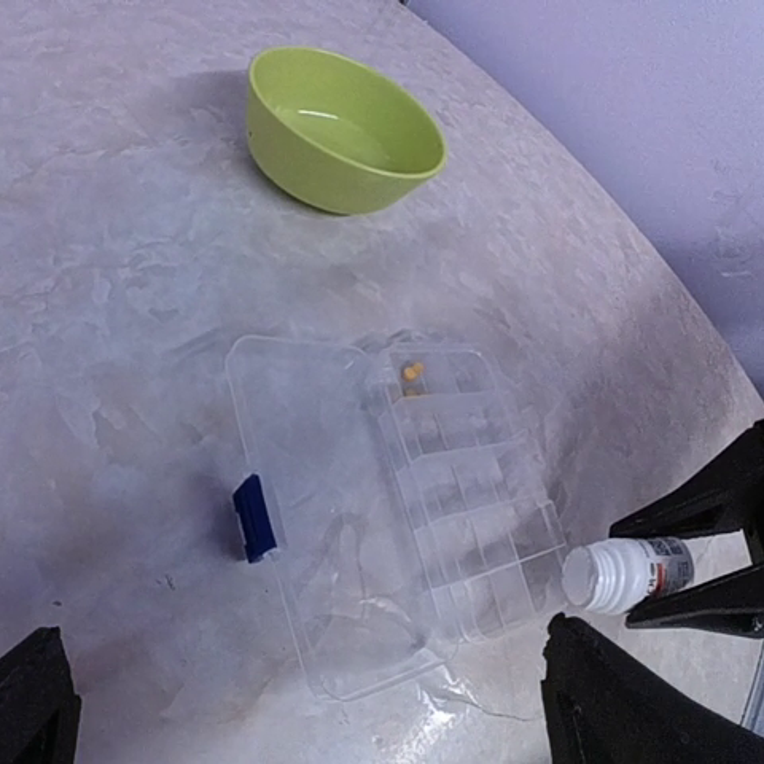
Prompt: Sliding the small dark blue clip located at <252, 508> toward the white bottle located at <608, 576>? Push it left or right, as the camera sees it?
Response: right

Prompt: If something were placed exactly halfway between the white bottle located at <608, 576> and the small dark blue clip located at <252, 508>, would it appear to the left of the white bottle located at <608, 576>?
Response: yes

